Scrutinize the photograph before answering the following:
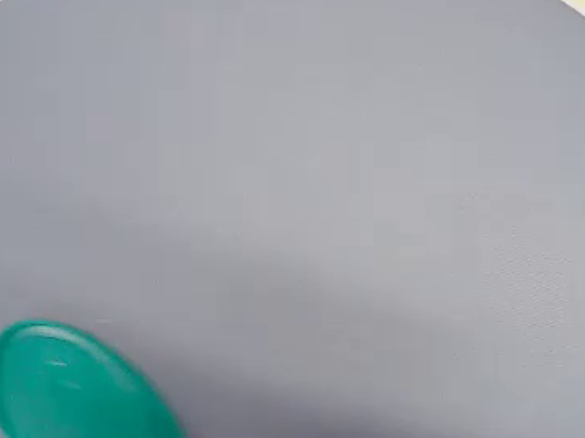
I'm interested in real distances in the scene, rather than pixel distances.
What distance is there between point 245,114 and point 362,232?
44mm

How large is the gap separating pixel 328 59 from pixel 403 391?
0.095 metres

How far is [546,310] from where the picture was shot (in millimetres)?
117

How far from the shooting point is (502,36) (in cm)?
11.9

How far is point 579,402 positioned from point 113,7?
0.213 metres

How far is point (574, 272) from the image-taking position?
0.381 ft

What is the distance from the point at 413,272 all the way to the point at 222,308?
52 mm

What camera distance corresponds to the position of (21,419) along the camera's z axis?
122 millimetres

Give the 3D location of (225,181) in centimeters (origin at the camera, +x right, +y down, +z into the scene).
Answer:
(-1.8, -1.0, 12.3)

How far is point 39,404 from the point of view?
122mm

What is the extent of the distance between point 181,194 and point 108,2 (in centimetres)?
7.8

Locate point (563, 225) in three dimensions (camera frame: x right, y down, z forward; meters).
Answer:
(0.082, 0.001, 0.117)

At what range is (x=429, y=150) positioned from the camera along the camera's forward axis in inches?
4.73

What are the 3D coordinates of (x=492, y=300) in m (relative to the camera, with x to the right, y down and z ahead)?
(0.056, 0.023, 0.118)

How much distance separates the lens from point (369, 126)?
4.77 inches

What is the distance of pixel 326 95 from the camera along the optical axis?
0.122 meters

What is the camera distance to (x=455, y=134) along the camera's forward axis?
0.393 ft

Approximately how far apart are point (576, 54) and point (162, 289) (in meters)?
0.158
